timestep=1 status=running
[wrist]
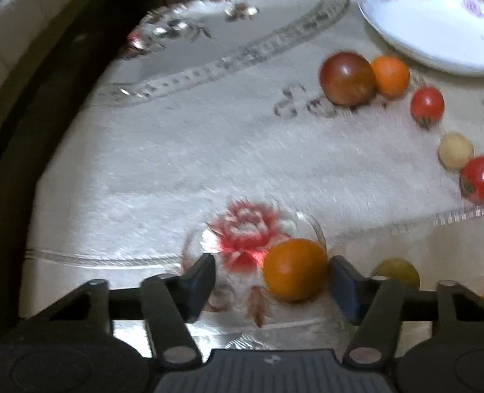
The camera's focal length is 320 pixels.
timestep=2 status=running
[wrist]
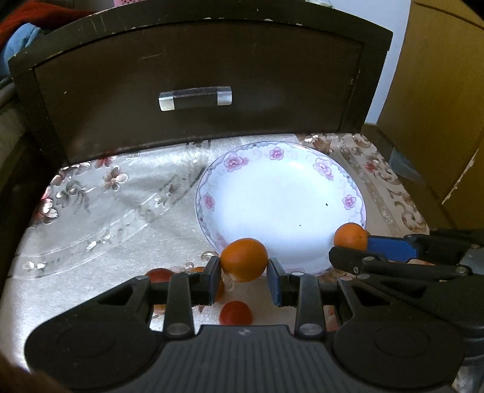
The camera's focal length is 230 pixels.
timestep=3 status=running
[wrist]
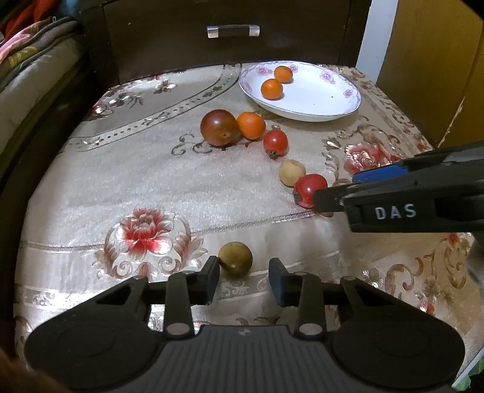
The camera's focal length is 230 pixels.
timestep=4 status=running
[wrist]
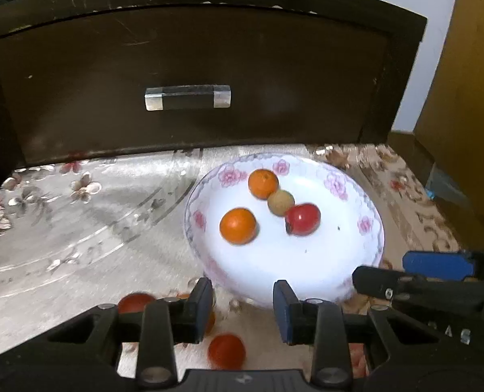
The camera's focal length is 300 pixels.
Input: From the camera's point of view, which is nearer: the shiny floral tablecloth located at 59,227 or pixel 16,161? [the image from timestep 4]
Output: the shiny floral tablecloth located at 59,227
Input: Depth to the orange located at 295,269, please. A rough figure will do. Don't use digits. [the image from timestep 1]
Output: one hundred forty-four millimetres
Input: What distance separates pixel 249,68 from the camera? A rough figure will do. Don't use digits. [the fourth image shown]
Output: three hundred millimetres
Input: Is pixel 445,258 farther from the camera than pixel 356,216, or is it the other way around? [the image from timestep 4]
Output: pixel 356,216
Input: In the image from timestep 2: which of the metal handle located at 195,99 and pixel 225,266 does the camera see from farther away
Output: the metal handle located at 195,99
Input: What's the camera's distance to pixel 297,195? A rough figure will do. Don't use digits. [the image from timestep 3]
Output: one hundred ninety-eight millimetres
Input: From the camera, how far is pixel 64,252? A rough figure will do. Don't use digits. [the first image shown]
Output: one hundred eighty-four millimetres
